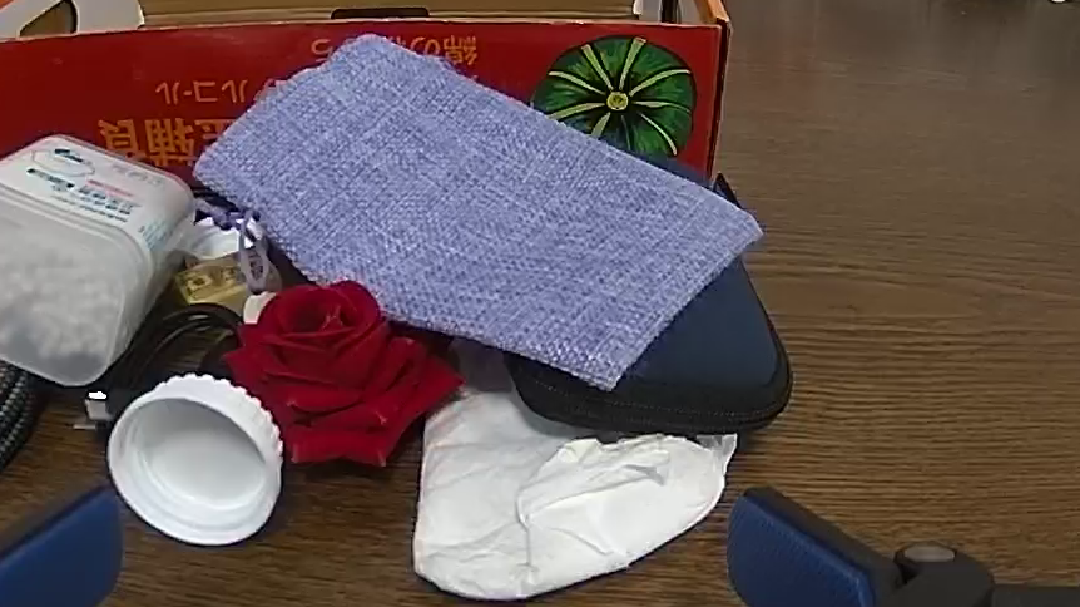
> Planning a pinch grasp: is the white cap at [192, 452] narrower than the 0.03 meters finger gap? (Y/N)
N
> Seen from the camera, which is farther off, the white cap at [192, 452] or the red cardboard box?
the red cardboard box
